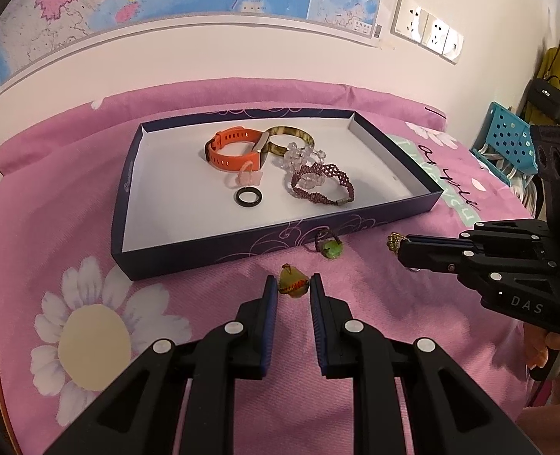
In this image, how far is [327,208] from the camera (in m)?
0.206

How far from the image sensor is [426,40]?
311 millimetres

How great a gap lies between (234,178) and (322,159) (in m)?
0.092

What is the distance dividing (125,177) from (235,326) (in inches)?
6.28

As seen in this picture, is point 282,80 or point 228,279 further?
point 282,80

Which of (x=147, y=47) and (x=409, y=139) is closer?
(x=147, y=47)

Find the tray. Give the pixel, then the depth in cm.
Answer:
(143,220), 16.7 cm

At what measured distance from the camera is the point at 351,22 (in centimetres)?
27.8

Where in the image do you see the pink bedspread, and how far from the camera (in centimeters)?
[424, 310], 14.9 centimeters

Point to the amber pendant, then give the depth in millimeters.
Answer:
(292, 283), 123 millimeters

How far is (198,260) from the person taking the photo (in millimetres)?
145

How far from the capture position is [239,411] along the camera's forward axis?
9.8 centimetres

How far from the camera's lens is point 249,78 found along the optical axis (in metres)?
0.318

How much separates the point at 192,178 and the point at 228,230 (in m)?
0.071

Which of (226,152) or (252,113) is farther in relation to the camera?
(252,113)

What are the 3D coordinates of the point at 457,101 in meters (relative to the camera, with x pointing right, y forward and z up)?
(0.512, 0.471, 0.364)

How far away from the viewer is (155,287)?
0.137 metres

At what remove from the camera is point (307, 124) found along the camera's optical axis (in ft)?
0.982

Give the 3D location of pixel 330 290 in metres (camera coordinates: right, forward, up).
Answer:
(0.034, 0.156, -0.043)

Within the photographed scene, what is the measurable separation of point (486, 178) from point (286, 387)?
481mm
